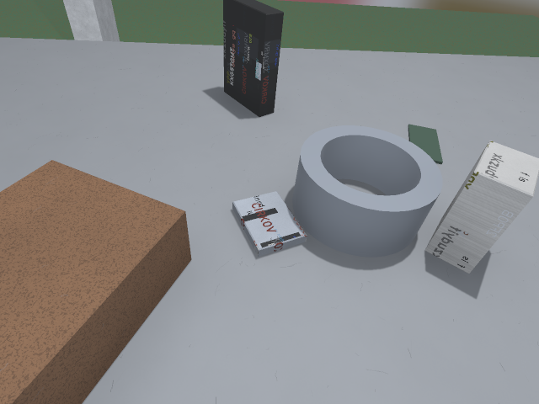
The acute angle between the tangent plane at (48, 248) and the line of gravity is 90°.
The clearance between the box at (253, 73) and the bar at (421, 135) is 0.157 meters.
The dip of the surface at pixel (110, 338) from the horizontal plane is 90°.
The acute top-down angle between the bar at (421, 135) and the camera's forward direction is 10°.
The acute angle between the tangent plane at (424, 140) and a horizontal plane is 0°.
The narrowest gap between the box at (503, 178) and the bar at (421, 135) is 0.083 meters.
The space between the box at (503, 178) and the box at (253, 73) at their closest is 0.215 meters.
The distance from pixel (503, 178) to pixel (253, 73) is 0.258 meters.
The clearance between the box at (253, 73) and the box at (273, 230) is 0.136 meters.
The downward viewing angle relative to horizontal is 43°.
